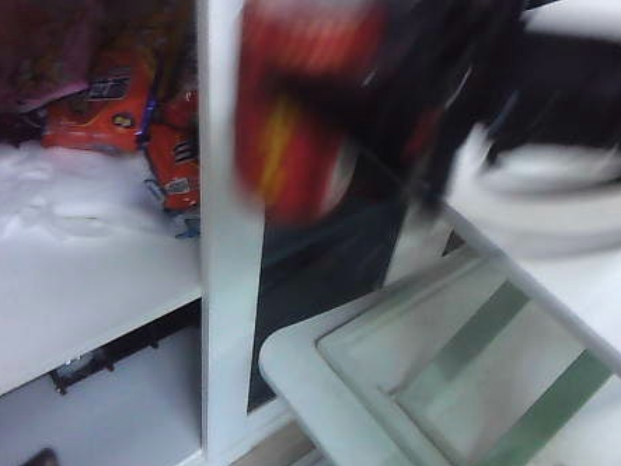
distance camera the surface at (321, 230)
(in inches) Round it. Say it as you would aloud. Thirty-one inches
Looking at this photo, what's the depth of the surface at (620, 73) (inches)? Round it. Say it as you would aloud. Ten inches
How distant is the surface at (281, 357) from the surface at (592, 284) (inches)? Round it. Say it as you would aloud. Eighteen inches
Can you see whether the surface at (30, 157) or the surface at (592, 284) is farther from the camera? The surface at (30, 157)
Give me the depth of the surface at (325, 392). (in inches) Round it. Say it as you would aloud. Thirty inches
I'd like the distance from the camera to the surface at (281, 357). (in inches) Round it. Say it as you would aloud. Thirty-one inches
